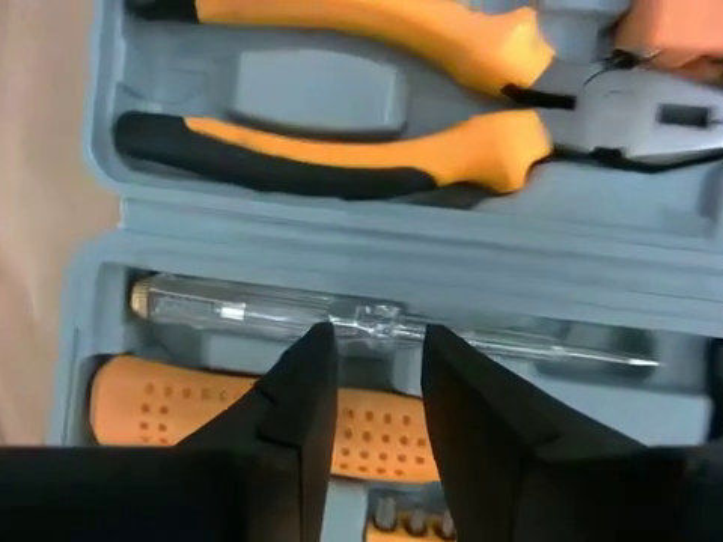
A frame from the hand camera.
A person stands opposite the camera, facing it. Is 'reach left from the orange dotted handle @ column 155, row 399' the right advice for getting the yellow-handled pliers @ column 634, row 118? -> yes
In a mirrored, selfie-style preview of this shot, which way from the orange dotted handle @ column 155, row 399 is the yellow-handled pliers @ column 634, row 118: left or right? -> left
